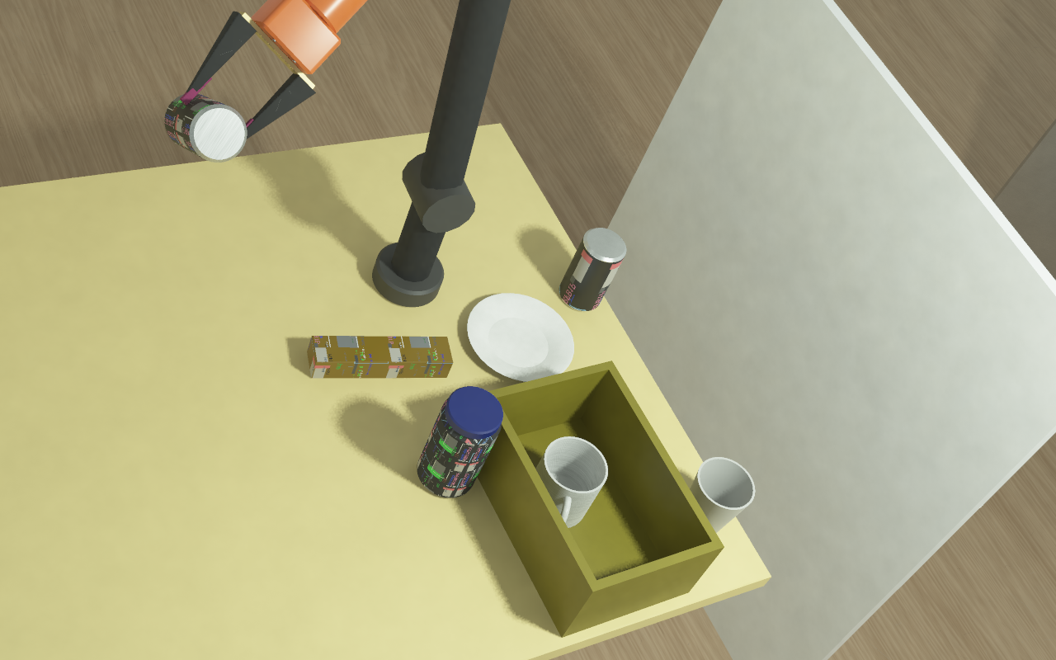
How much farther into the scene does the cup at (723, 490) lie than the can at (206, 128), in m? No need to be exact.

0.4

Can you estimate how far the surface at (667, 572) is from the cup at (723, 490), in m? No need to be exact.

0.2

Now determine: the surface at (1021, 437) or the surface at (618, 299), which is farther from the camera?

surface at (618, 299)

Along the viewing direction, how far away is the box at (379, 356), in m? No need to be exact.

2.0

